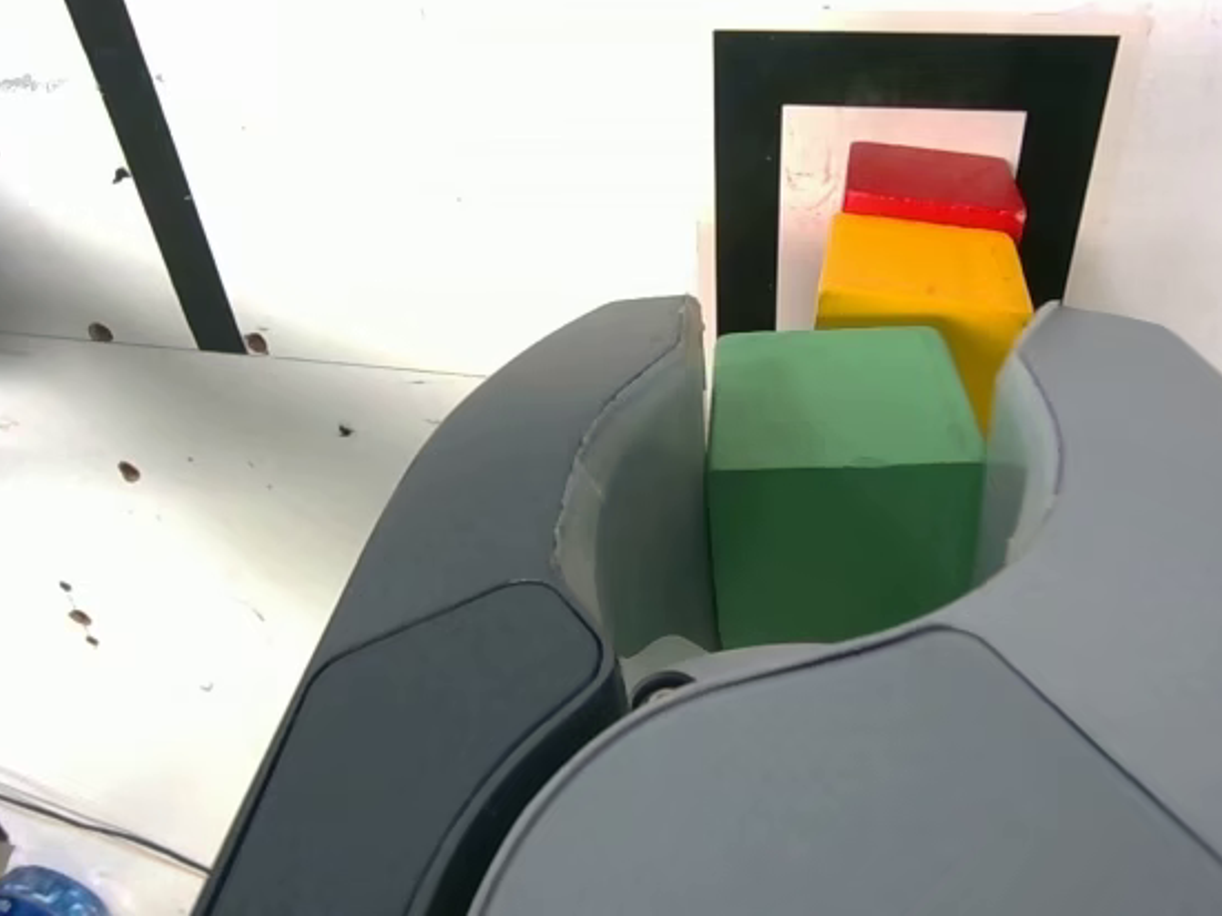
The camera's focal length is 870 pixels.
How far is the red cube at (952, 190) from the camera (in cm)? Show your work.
Real span ≈ 4.0 cm
Endpoints: (848, 173), (1023, 202)
Apparent span = √((1023 - 848)² + (202 - 173)²) = 177 px
Distance from the camera = focal length × real span / apparent span = 870 × 4.0 / 177 = 19.7 cm
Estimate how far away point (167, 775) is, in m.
0.476
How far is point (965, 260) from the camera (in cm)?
17.8
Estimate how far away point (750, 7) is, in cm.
21.6
